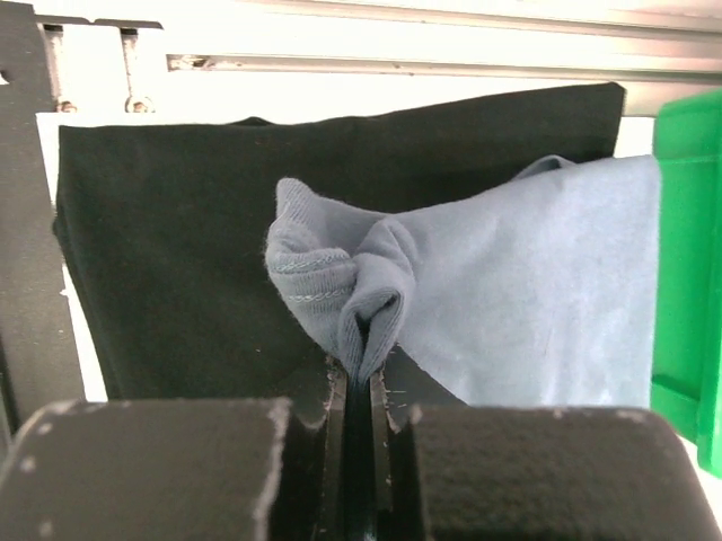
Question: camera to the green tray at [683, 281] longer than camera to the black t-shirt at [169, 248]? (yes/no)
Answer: yes

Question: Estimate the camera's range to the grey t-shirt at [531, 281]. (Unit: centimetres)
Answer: 18.1 centimetres

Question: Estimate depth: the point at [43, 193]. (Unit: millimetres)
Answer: 189 millimetres

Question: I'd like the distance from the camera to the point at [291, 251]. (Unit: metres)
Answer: 0.117 metres

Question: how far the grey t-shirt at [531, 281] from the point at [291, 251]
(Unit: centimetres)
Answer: 10.9 centimetres

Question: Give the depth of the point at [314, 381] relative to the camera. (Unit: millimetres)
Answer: 90 millimetres

